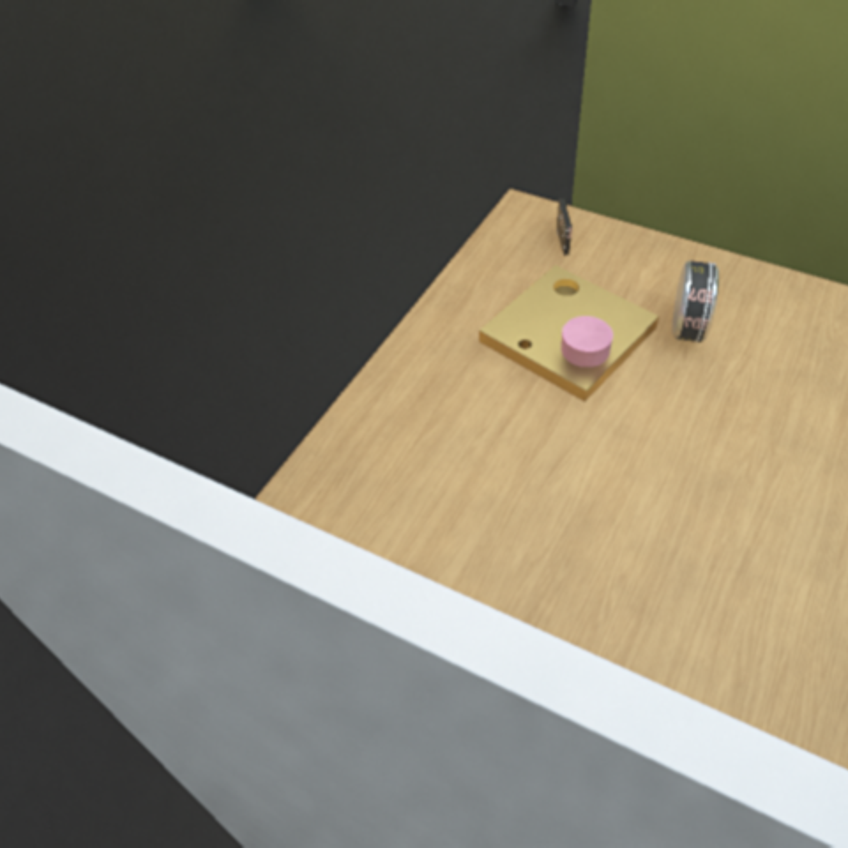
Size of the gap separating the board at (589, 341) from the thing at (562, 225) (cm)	4.1
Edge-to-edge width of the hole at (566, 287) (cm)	3.0
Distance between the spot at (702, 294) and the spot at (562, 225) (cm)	22.3
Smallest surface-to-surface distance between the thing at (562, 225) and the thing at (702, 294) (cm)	14.5
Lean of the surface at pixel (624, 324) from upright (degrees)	90
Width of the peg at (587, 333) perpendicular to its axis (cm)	5.3
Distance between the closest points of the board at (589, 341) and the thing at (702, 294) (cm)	1.6
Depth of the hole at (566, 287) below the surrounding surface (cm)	1.1
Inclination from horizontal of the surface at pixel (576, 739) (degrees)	90
